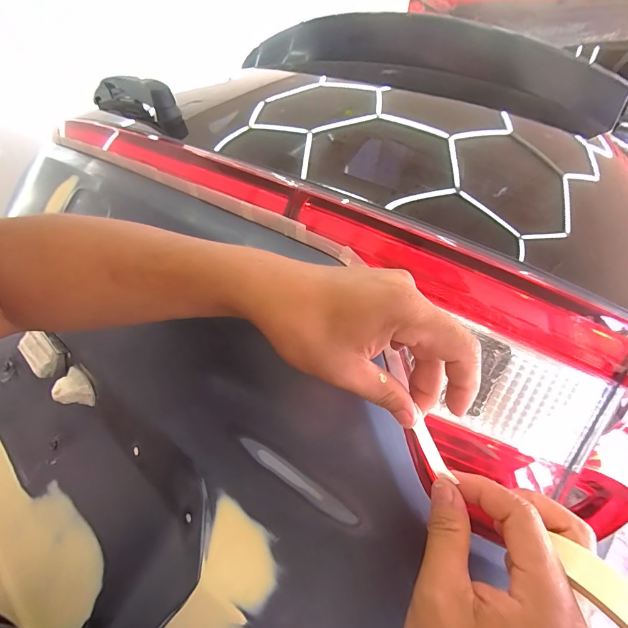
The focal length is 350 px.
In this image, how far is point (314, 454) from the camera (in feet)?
0.952

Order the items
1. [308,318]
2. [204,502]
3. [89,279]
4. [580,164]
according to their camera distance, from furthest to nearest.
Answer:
[580,164] > [204,502] > [89,279] > [308,318]

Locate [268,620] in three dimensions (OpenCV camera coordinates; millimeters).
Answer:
(-34, 230, 263)

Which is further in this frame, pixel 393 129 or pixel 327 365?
pixel 393 129

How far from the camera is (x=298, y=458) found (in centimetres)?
29.1

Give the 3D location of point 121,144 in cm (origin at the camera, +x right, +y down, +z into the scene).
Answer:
(-26.6, -23.5, 48.3)

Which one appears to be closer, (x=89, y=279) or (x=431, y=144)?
(x=89, y=279)

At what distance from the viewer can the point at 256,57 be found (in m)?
0.958

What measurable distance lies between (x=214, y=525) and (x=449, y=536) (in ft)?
0.642

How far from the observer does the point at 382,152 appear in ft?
2.561

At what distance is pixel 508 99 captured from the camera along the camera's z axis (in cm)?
69.4

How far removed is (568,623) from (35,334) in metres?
0.643

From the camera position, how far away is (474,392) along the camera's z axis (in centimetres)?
19.7

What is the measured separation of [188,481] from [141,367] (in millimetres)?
129

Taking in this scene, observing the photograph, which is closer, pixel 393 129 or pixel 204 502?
pixel 204 502

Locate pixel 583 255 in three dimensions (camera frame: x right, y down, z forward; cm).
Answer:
(49.3, -10.7, 63.8)

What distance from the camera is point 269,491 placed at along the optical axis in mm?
293

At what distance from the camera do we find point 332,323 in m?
0.200

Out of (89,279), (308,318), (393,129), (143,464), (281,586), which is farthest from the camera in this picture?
(393,129)

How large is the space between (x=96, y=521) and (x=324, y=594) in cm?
30.3

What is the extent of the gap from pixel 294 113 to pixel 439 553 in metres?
0.828

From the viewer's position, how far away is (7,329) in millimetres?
282

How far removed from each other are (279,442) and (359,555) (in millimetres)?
102
